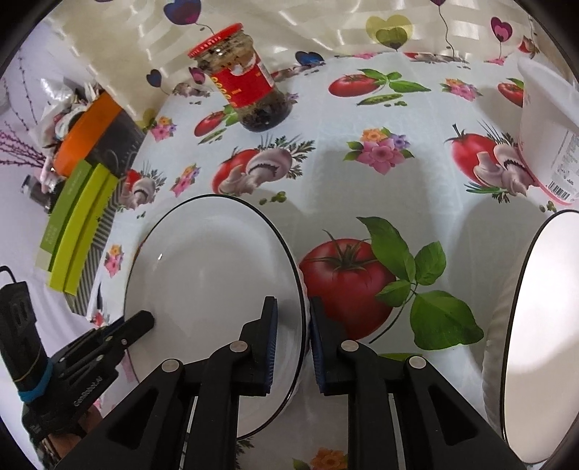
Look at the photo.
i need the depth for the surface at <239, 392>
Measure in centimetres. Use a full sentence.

The estimated depth of the surface at <239, 392> from the camera is 6.3 centimetres.

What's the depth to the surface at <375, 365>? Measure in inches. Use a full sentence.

In camera coordinates, the surface at <375, 365> has a depth of 2.5 inches.

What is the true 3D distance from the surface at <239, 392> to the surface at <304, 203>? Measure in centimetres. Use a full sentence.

The distance separating the surface at <239, 392> and the surface at <304, 203> is roughly 14.1 centimetres.

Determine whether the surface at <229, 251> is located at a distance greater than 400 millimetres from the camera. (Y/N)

N

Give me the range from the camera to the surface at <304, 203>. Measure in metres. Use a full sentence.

Relative to the camera, the surface at <304, 203> sits at a depth of 0.173 metres.

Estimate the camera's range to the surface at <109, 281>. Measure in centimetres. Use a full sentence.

The depth of the surface at <109, 281> is 27.4 centimetres.

